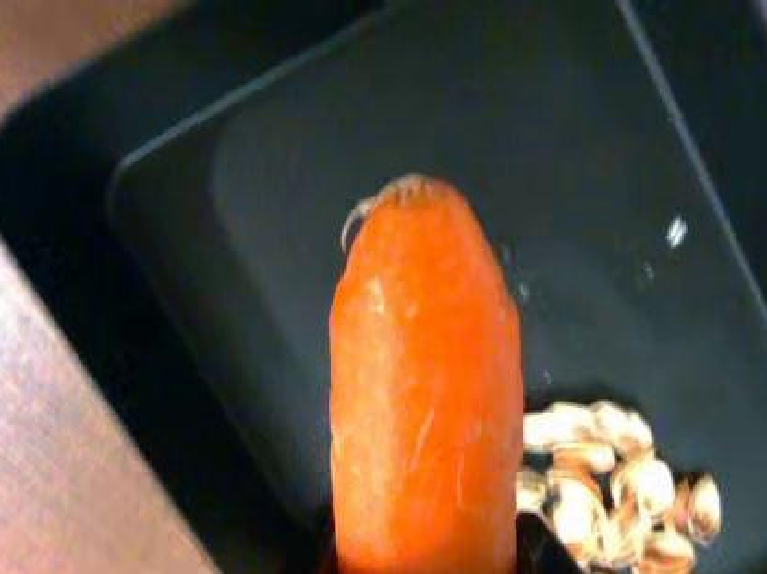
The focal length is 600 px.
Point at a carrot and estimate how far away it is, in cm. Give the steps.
Position in the image: (420, 425)
Opposite edges: (329, 419), (522, 419)
Apparent span = 522 - 329 = 193 px
Real span: about 2.4 cm
Distance = focal length * real span / apparent span = 600 * 2.4 / 193 = 7.5 cm
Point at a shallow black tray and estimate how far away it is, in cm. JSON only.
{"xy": [268, 203], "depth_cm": 19.1}
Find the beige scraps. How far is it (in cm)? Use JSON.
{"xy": [620, 499], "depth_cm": 20.4}
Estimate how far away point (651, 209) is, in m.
0.193
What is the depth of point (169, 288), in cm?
19.4
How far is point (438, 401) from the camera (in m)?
0.069
